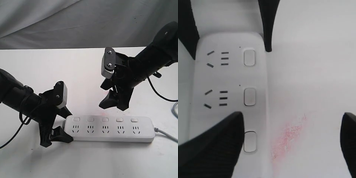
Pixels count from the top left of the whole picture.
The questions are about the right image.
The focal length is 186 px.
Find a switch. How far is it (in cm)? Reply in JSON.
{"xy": [249, 141], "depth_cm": 17.4}
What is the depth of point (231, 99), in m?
0.18
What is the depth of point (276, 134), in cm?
20.5
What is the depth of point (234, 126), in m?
0.10
